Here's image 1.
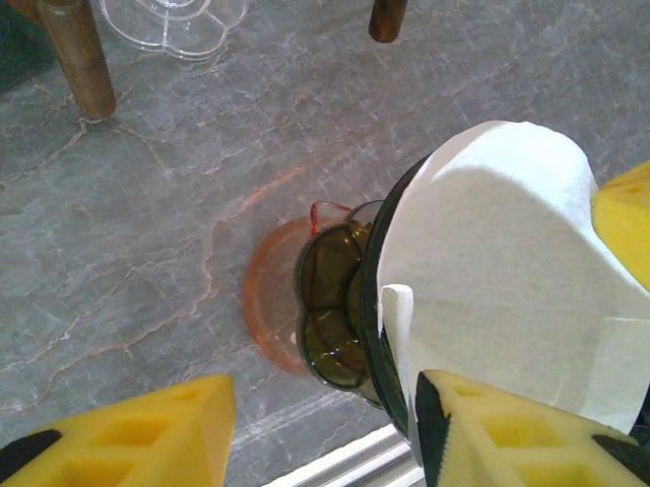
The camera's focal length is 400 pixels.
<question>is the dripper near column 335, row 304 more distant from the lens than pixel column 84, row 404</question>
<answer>No</answer>
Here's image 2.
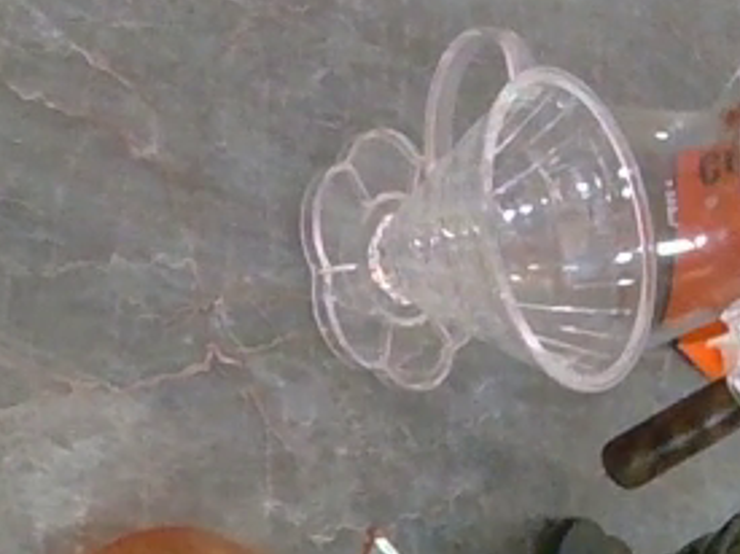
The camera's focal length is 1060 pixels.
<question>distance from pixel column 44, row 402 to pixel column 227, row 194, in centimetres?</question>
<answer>Just about 9.9 centimeters.</answer>
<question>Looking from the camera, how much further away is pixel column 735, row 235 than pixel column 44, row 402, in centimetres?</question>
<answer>It's 11.9 centimeters deeper.</answer>
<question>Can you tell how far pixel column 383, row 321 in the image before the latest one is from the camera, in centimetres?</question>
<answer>10.1 centimeters.</answer>
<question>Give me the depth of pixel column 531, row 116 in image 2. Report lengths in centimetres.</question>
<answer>I'd estimate 36.9 centimeters.</answer>
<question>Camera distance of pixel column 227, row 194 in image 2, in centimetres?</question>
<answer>34.9 centimeters.</answer>
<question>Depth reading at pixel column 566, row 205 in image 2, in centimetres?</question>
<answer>It's roughly 39.2 centimeters from the lens.</answer>
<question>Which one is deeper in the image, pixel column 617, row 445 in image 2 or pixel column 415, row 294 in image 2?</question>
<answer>I'd go with pixel column 617, row 445 in image 2.</answer>
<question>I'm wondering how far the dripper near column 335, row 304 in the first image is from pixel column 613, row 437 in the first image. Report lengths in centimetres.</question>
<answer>That's roughly 12.2 centimeters.</answer>
